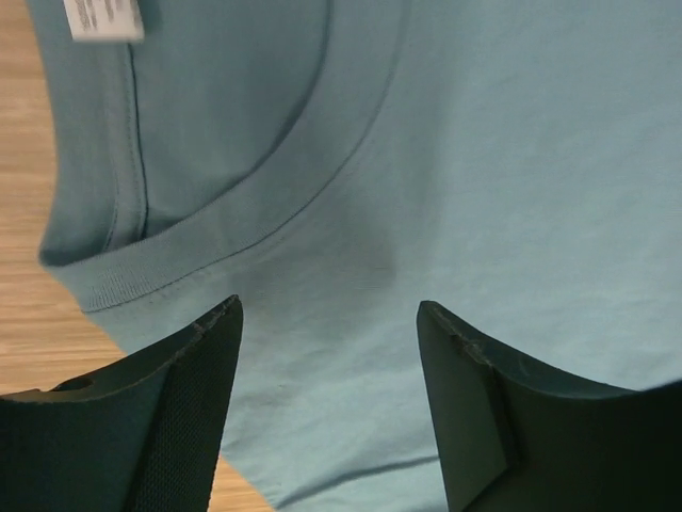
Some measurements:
Q1. What depth does the camera see the surface at 584,96 at, in centimetres? No need to be exact. Return JSON.
A1. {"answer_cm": 15}

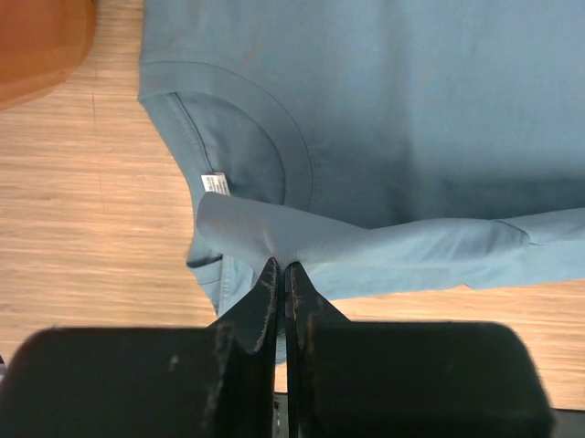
Q2. What depth does the camera see the surface at 235,186 at, in centimetres? No need to be exact. Return JSON.
A2. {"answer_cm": 30}

